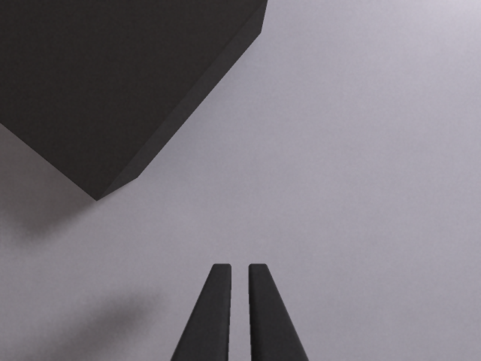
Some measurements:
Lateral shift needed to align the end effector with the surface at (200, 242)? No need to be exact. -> My estimate is 2 cm left.
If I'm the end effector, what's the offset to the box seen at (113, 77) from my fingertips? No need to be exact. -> Move 4 cm left, 7 cm up and 0 cm forward.
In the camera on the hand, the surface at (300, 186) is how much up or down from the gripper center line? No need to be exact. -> Approximately 2 cm up.
